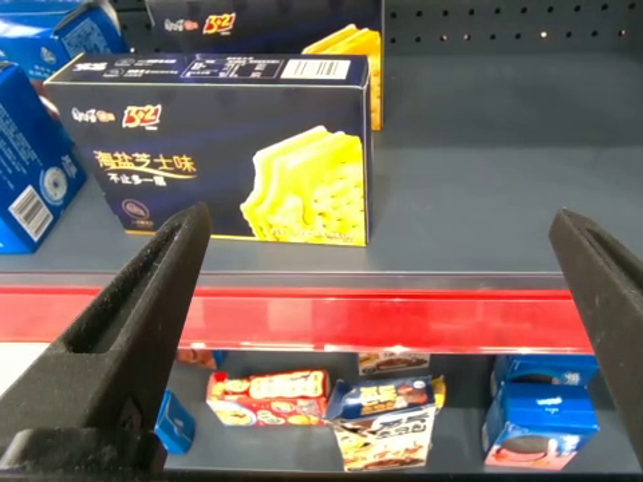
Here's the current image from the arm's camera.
(1) Find the distance between the point at [62, 62] and the camera. Give it in meters.
Solution: roughly 0.32 m
(2) Give the range difference of the point at [462, 210] relative to the point at [197, 147]. Give it in meters.
Solution: roughly 0.05 m
(3) Tell me the distance from the camera to the point at [240, 413]. Give it in meters.
Solution: roughly 0.58 m
